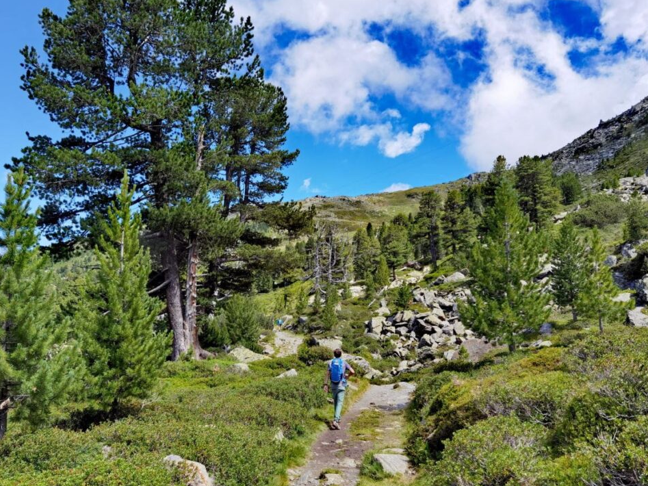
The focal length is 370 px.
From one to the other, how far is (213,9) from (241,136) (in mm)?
8111

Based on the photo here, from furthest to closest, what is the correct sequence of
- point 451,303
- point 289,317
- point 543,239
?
point 289,317, point 451,303, point 543,239

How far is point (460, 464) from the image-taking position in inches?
209

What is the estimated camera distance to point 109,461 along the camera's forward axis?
5232 mm

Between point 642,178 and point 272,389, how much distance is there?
76.8 metres

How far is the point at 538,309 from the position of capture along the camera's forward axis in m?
17.5

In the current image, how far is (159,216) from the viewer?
18.2 metres

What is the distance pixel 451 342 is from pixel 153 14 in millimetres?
30570

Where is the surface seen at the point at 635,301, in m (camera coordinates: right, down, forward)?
(20.28, 3.84, 24.22)

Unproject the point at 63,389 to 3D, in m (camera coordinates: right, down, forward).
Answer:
(-6.25, 3.51, 8.57)

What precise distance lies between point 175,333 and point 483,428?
18470 mm

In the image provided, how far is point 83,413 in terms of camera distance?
10.1m

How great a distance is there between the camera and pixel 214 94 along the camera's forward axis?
23.2 m

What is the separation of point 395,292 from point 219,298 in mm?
28888

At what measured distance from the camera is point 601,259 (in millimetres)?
25172

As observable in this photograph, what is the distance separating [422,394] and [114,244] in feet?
45.7

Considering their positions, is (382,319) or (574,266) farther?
(382,319)

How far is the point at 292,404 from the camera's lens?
11.6 metres

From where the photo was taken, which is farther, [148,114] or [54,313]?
[148,114]

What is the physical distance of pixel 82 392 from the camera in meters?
9.21

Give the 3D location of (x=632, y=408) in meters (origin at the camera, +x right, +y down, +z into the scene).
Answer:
(4.22, 2.27, 5.05)

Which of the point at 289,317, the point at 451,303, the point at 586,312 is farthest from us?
the point at 289,317
